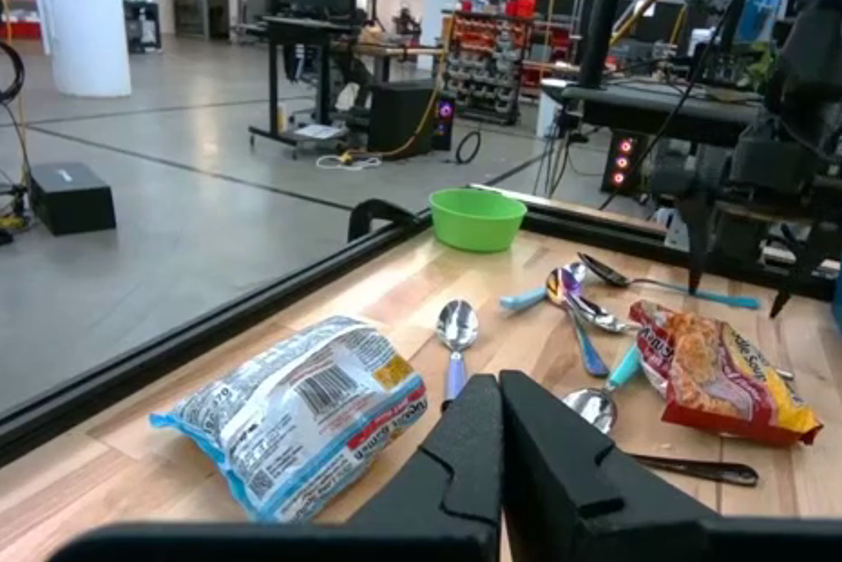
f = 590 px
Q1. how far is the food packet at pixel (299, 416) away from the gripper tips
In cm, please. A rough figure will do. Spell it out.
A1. twenty-one centimetres

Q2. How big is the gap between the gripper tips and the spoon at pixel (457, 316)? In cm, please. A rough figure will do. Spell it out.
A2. forty centimetres

